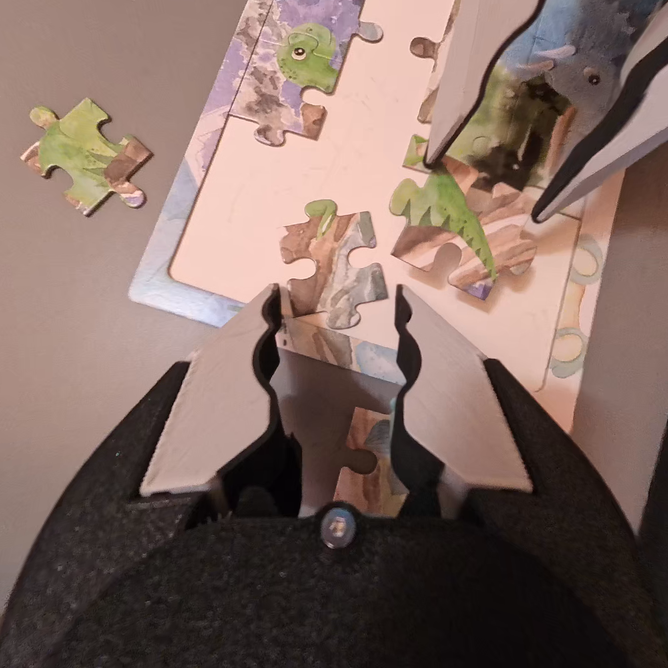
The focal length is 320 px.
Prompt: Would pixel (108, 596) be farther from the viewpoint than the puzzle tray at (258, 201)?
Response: No

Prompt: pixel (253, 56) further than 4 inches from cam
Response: Yes

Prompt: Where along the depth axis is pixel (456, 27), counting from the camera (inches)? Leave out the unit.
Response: 3.7

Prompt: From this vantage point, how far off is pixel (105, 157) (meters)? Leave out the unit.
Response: 0.163

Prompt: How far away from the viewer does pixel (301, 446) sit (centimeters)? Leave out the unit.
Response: 15.1

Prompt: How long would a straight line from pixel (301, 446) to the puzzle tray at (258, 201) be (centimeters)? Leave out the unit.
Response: 12.1

